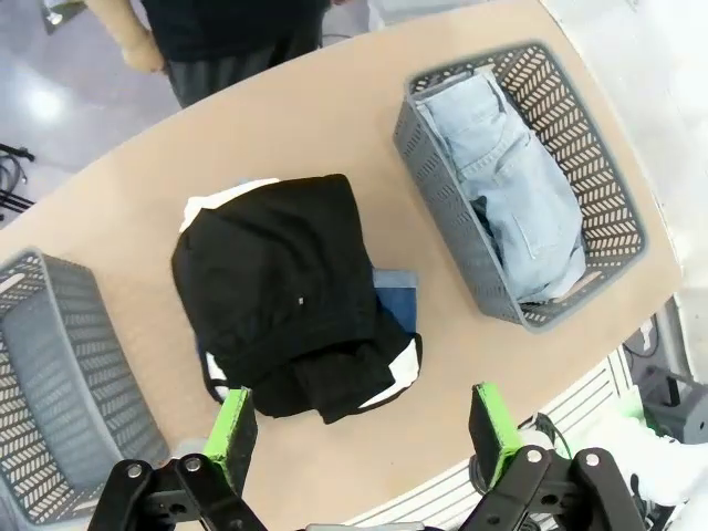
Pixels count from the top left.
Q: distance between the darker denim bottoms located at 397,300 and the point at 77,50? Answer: 74.4in
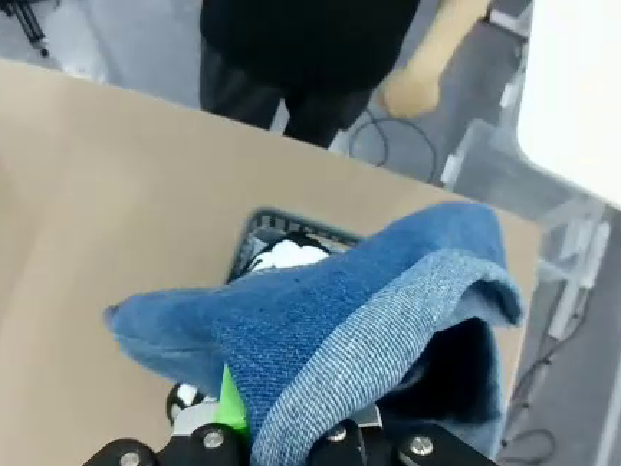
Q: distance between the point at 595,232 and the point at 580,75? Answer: 42.1in
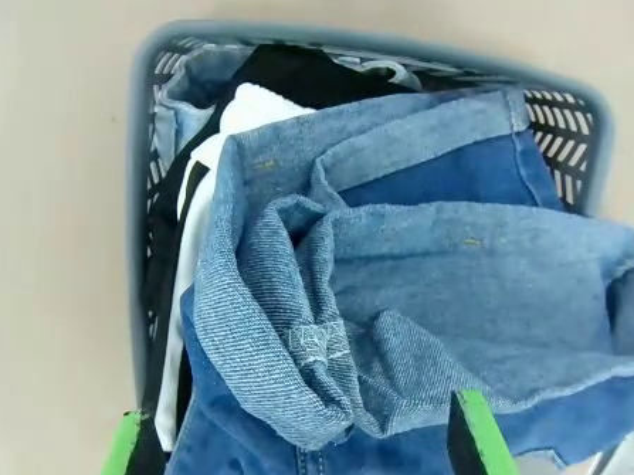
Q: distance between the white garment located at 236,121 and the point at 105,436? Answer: 14.4in
